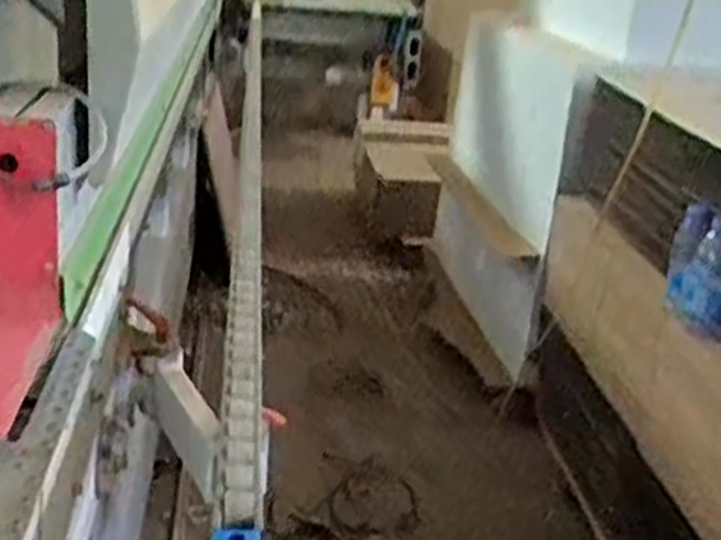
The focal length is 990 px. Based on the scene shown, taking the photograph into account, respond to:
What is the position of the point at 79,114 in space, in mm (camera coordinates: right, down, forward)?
(-350, -194, 1225)

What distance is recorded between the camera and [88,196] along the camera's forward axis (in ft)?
4.188

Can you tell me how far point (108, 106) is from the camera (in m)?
1.209

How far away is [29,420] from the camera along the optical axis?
37.86 inches

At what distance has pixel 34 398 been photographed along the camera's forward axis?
999mm

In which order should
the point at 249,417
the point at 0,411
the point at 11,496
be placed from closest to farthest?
the point at 11,496 → the point at 0,411 → the point at 249,417

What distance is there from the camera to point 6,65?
1.211 m

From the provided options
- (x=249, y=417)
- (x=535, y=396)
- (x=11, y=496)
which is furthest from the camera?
(x=535, y=396)

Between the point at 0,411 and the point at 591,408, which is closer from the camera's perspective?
the point at 0,411

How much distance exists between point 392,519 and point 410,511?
0.201ft

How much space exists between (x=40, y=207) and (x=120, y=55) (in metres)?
0.230

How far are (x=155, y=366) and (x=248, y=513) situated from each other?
874 millimetres

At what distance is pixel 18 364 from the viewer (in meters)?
1.011

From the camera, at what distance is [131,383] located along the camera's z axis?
1640 millimetres

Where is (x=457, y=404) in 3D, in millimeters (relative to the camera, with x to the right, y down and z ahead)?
(275, 381, 2828)

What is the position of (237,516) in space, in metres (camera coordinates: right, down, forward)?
(-0.106, 0.213, 0.853)

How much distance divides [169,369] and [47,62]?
25.28 inches

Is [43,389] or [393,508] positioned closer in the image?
[43,389]

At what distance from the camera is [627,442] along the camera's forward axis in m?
2.184

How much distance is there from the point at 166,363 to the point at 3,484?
86.3 centimetres

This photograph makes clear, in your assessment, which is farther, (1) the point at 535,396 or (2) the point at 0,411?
(1) the point at 535,396

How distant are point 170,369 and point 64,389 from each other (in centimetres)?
65.9

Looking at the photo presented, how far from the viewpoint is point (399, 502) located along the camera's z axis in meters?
2.887
